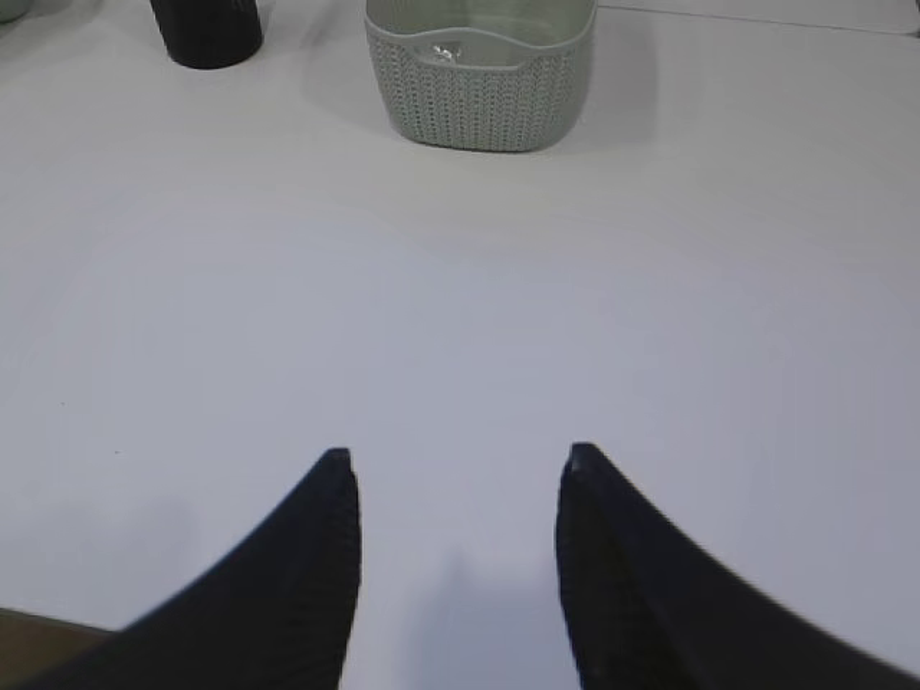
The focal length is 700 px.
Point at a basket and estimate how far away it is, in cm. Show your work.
Pixel: (480, 75)
Endpoints: (377, 76), (587, 76)
Size in pixels = 587 - 377 = 210 px
Real size ~ 14.4 cm
Depth = focal length * real size / size in pixels = 700 * 14.4 / 210 = 48.0 cm
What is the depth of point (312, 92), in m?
0.560
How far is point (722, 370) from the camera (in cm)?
39.7
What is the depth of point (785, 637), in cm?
6.7
